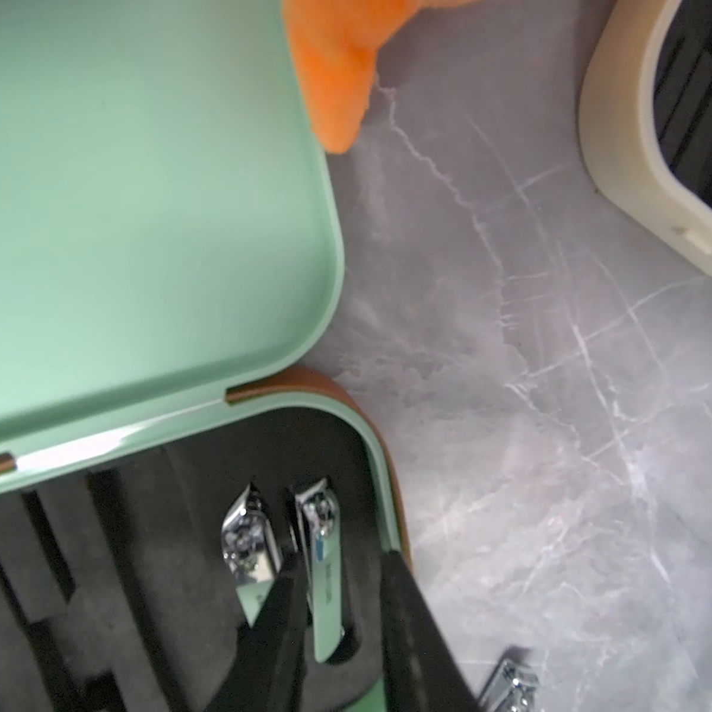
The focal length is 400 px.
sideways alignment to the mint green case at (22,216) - 0.063 metres left.
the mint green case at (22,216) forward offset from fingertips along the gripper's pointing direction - 0.022 metres.
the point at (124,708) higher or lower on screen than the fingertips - Lower.
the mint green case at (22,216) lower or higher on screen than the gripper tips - Higher.
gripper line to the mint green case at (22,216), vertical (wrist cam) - 0.074 metres up.
